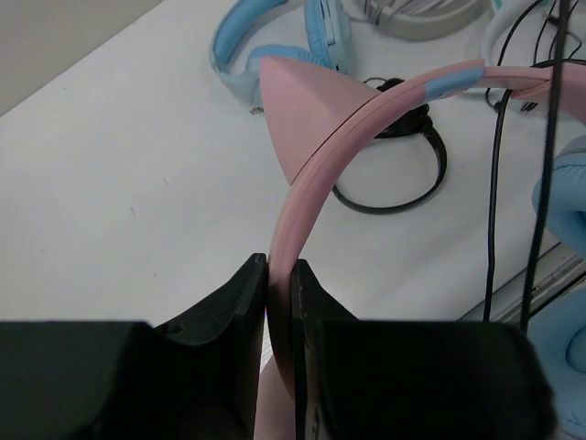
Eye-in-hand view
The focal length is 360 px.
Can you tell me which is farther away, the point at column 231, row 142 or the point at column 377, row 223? Between the point at column 231, row 142 and the point at column 377, row 223, the greater distance from the camera belongs to the point at column 231, row 142.
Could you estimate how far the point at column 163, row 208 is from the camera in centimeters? The point at column 163, row 208 is at a depth of 51.4 cm.
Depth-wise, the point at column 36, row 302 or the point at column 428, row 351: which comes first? The point at column 36, row 302 and the point at column 428, row 351 differ in depth, and the closer of them is the point at column 428, row 351.
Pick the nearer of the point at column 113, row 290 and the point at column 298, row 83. In the comparison between the point at column 113, row 290 and the point at column 298, row 83, the closer to the camera is the point at column 298, row 83.
